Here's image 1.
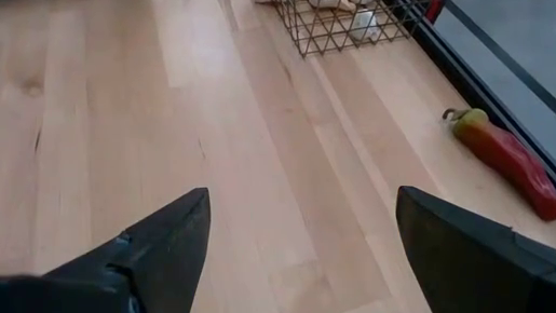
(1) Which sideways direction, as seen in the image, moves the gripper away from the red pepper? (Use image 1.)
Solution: Left
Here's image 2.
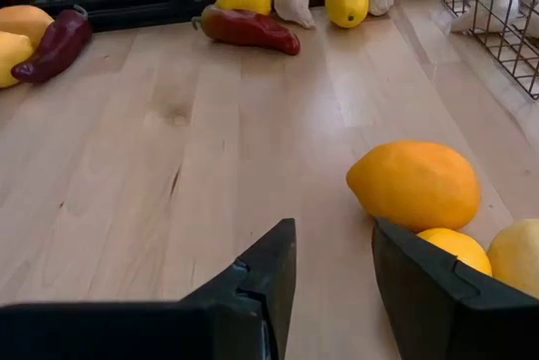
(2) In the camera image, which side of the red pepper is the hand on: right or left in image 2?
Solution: Right
